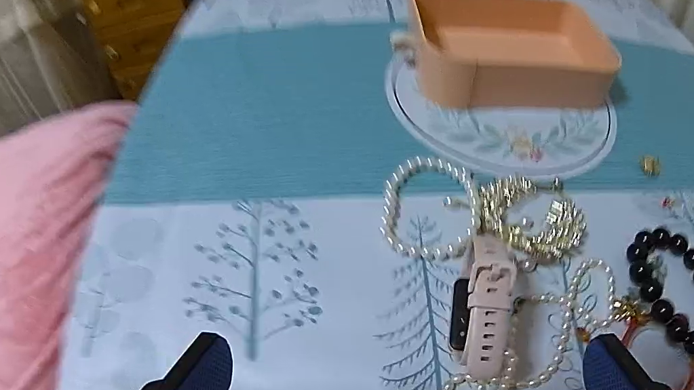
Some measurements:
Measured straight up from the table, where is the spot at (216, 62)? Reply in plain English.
It's 0 mm up.
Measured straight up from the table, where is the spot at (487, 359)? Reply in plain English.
Its height is 40 mm.
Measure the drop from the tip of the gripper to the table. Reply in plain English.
The tips are 90 mm up.
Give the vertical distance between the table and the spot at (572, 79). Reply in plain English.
Its height is 35 mm.
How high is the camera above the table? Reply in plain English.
It's 218 mm up.
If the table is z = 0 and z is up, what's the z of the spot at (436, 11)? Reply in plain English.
It's 23 mm up.
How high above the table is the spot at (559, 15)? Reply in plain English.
Its height is 28 mm.
